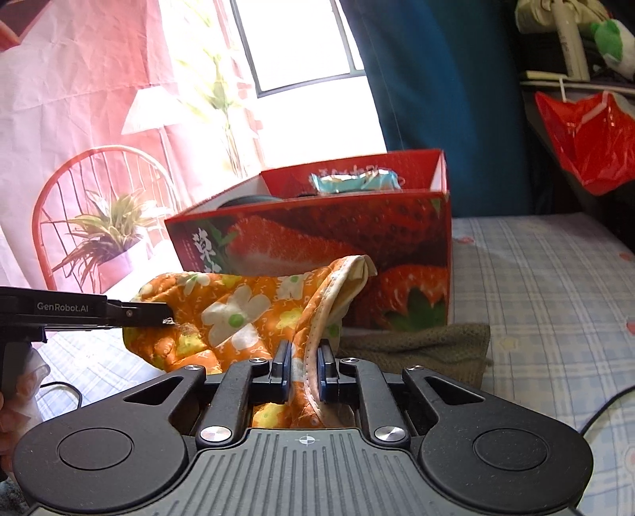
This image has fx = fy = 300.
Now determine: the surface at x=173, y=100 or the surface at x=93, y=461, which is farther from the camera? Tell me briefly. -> Farther: the surface at x=173, y=100
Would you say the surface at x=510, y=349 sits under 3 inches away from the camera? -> no
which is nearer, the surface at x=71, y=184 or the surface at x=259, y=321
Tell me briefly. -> The surface at x=259, y=321.
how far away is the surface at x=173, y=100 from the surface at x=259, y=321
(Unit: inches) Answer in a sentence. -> It's about 30.7 inches.
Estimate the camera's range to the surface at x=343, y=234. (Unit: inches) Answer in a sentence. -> That's 9.1 inches.
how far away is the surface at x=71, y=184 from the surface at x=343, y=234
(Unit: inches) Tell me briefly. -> About 22.8 inches, straight-line.
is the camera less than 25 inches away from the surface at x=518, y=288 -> yes
